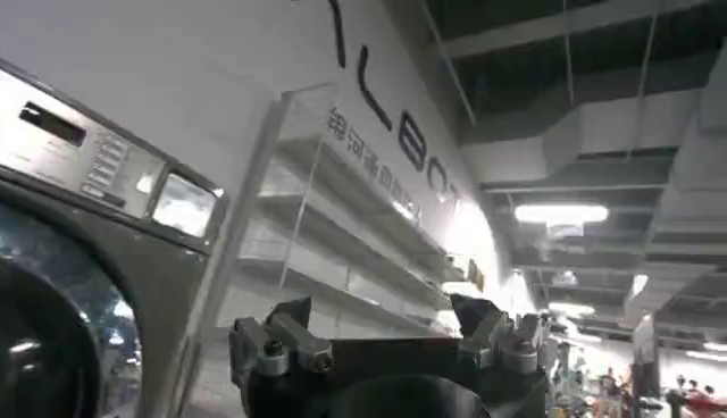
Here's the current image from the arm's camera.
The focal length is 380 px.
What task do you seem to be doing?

Unclear, perhaps something with the laundry machine

How much farther than the control panel at <102, 193> is the surface at <456, 147> from the camera?

The gap is 4.28 m.

How much distance separates the camera from the surface at <603, 110>?

Roughly 4.38 m from the viewpoint.

How far does the camera sit from the surface at <432, 66>?

Around 4.09 m.

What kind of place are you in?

A large indoor hall or workshop

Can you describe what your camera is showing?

My black gripper is at the bottom of a tilted view of a large indoor space, with a front-loading laundry machine on the left, empty white shelves against a wall with big dark lettering, and ceiling lights and people in the distance.

